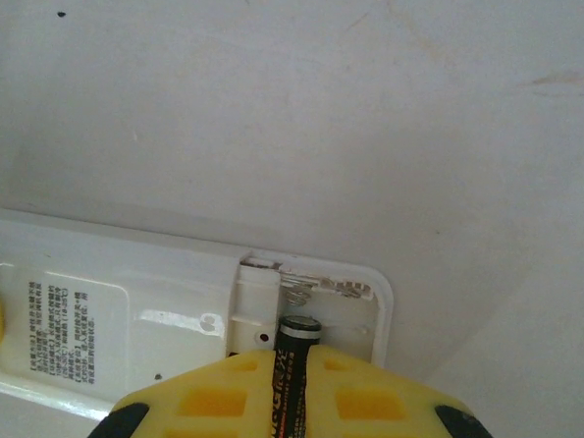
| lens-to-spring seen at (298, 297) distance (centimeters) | 9.2 |
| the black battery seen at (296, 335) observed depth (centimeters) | 8.6 |
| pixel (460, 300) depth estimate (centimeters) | 9.0 |
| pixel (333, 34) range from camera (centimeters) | 8.9 |
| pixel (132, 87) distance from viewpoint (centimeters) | 10.3 |
